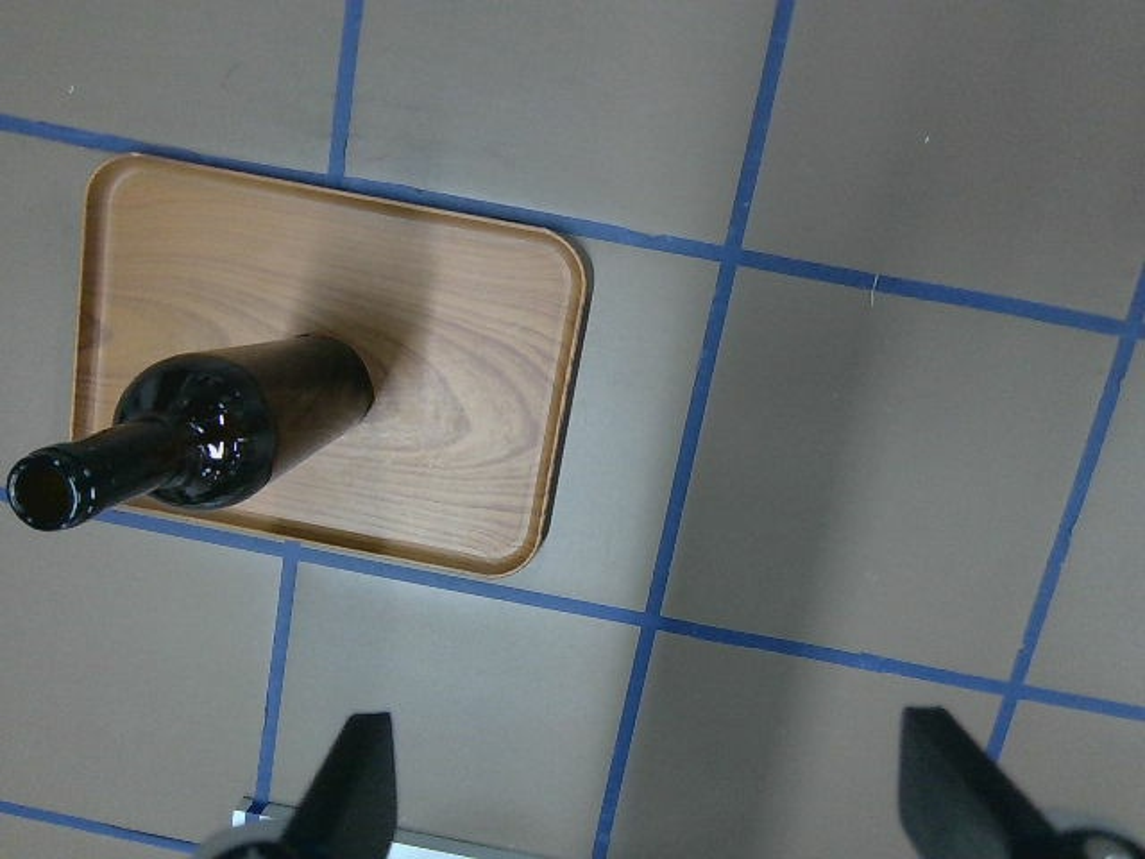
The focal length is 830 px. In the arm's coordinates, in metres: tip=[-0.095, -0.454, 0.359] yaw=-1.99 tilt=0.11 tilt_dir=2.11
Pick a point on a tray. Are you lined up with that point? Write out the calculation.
Tray: pixel (462, 308)
Spot straight below the gripper: (633, 413)
Error right in the picture ≈ -0.105 m
Error up in the picture ≈ 0.065 m
Picture right, in the arm's axes = (cos(yaw), sin(yaw)) = (cos(-1.99), sin(-1.99)) = (-0.407, -0.913)
Picture up, in the arm's axes = (-sin(yaw), cos(yaw)) = (0.913, -0.407)
Move = error right · picture right + error up · picture up = -0.105 · (-0.407, -0.913) + 0.065 · (0.913, -0.407) = (0.102, 0.069) m
New position = tip + move = (-0.095, -0.454) + (0.102, 0.069) = (0.007, -0.385) m
Length of the move = √(0.102² + 0.069²) = 0.123 m
Lined up (within 0.02 m)? 0.123 ≥ 0.02, so no
